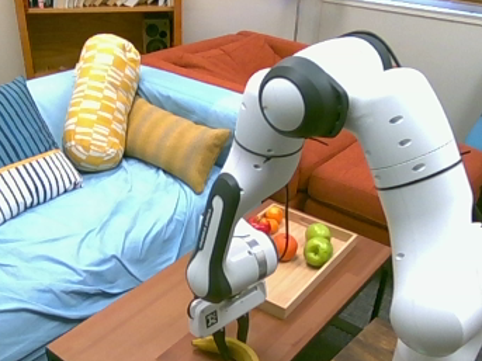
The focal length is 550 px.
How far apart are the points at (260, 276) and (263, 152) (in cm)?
25.8
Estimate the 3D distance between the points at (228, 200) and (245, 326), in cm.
41.7
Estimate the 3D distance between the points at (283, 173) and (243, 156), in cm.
6.8
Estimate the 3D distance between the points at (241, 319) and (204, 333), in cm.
11.4
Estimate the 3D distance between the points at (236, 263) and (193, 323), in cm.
20.7
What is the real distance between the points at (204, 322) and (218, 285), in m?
0.184
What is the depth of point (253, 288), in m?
1.195
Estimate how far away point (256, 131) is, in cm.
83.4
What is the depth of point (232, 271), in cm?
96.4
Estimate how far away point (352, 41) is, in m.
0.733
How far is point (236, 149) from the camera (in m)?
0.884
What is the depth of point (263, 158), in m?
0.853
